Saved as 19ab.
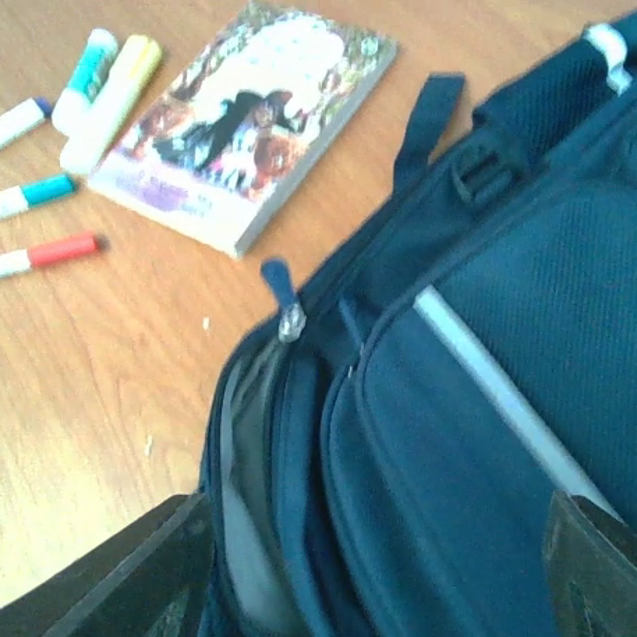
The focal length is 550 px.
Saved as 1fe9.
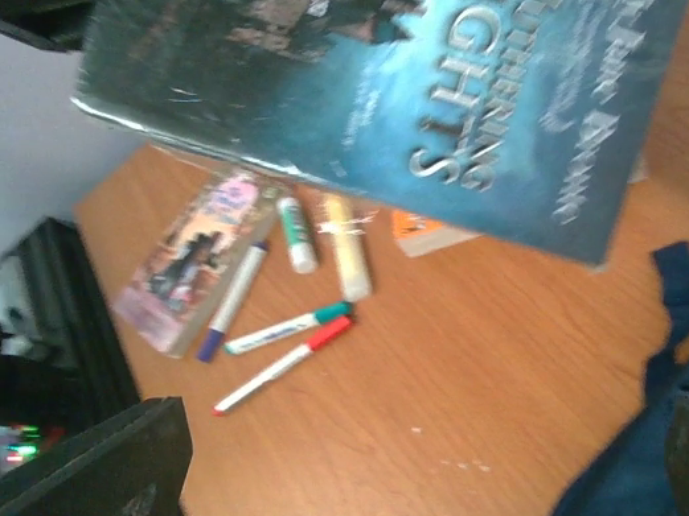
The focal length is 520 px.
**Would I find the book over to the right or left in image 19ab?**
left

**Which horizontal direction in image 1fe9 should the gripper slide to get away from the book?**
left

